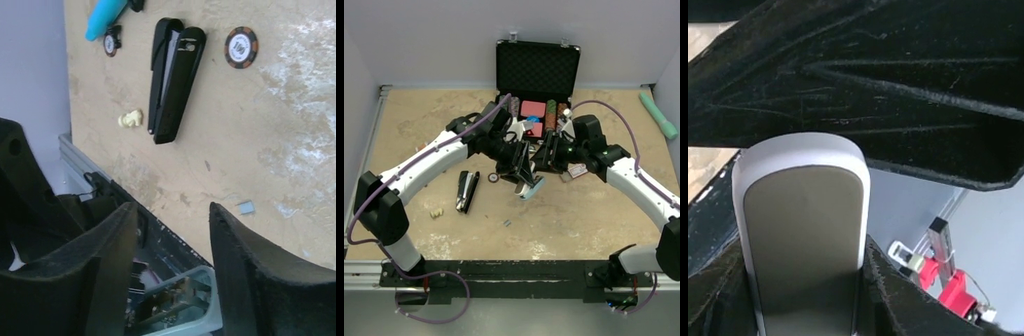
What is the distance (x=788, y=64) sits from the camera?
82 mm

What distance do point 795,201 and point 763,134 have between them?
0.017 meters

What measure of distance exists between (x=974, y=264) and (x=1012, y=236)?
275 mm

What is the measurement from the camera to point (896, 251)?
2.530ft

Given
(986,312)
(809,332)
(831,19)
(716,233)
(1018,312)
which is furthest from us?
(1018,312)

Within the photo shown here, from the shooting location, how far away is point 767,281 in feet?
0.372

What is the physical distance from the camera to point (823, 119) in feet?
0.322

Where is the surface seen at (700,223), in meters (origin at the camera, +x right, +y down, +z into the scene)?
(-0.139, 0.049, 0.386)

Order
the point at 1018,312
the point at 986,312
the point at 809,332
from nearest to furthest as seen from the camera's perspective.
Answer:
the point at 809,332 → the point at 986,312 → the point at 1018,312

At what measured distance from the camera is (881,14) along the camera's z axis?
76 millimetres

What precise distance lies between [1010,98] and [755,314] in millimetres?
80

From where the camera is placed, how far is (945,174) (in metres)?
0.106

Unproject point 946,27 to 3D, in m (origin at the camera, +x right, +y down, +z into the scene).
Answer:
(0.017, -0.026, 0.082)

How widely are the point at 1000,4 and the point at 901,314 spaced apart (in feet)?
0.191

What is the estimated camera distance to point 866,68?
8.7 centimetres

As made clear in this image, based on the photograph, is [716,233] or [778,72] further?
[716,233]

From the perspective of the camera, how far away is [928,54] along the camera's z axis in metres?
0.088

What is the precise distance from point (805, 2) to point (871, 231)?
61.4 cm

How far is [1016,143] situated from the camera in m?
0.103

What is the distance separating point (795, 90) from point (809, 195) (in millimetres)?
25

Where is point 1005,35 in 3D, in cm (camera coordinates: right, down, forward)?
(2.9, -2.6, 8.8)

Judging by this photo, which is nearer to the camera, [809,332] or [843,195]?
[843,195]

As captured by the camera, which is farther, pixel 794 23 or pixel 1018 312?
pixel 1018 312
